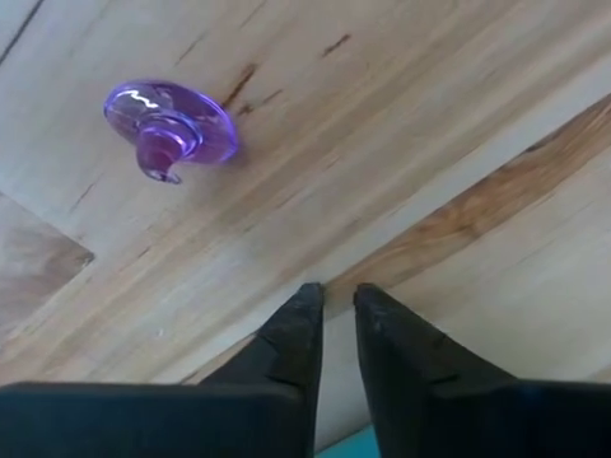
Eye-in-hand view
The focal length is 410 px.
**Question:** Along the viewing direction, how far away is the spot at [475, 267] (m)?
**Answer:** Approx. 0.110m.

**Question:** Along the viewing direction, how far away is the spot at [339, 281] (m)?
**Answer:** Approx. 0.107m.

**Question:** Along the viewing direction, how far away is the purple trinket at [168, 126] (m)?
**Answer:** Approx. 0.072m.

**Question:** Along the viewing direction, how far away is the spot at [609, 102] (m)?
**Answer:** Approx. 0.087m.

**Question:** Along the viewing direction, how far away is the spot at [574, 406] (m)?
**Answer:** Approx. 0.035m.

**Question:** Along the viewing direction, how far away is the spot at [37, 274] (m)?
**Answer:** Approx. 0.095m.

